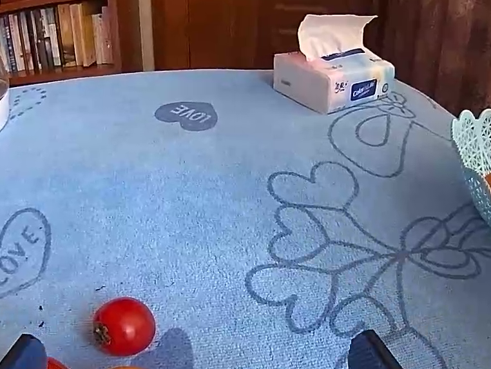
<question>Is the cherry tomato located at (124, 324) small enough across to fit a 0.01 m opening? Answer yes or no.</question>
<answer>no</answer>
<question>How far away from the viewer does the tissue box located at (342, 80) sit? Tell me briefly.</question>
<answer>Roughly 0.388 m from the viewpoint.</answer>
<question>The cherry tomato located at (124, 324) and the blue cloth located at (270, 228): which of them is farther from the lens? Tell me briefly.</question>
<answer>The blue cloth, by depth.</answer>
